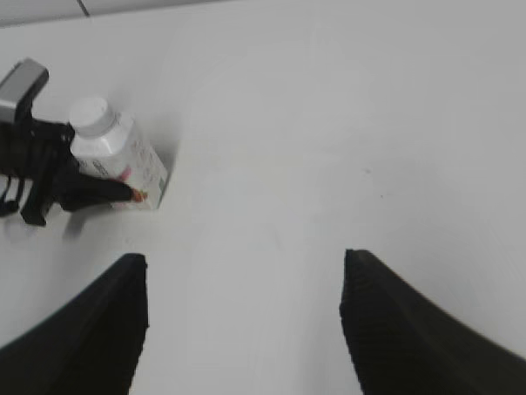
[request] whats the distance gripper tips -> the bottle
[reply] About 31.5 centimeters.
